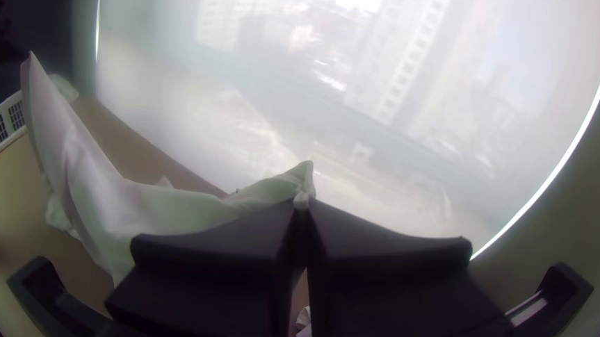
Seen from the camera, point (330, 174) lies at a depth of 68.2 centimeters.
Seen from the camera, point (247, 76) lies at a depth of 60.0 centimeters.
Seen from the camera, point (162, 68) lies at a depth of 68.2 centimeters.
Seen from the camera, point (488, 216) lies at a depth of 55.0 centimeters.
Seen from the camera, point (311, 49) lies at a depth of 50.5 centimeters.
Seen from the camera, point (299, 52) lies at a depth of 51.7 centimeters.
